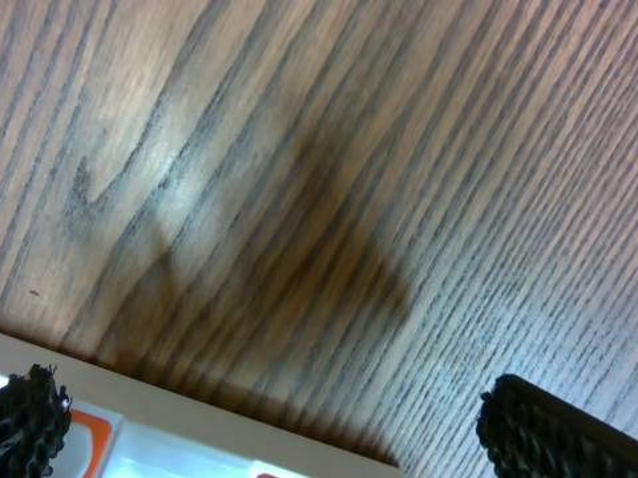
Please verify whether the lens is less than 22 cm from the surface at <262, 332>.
Yes
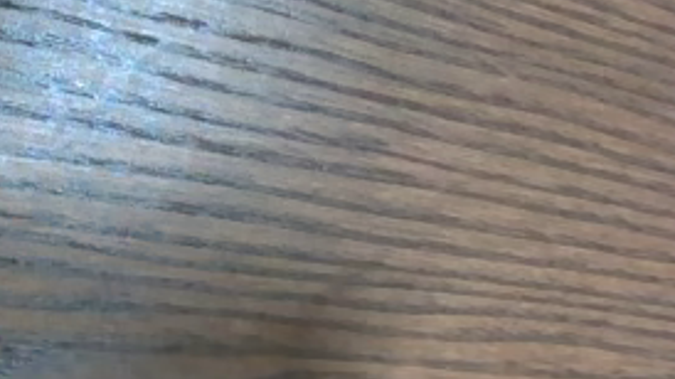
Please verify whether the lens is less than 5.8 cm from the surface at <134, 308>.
No
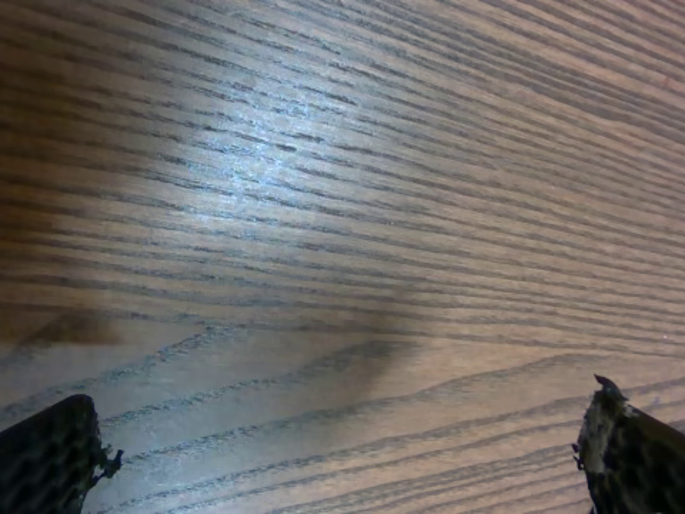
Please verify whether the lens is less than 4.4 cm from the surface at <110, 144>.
No
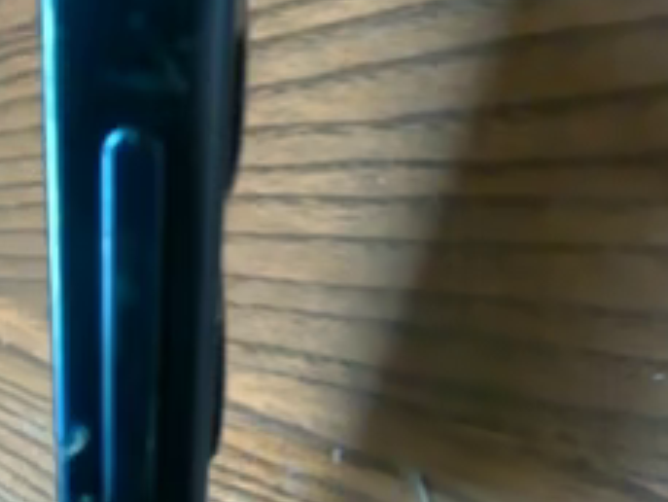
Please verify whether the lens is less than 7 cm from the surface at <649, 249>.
No
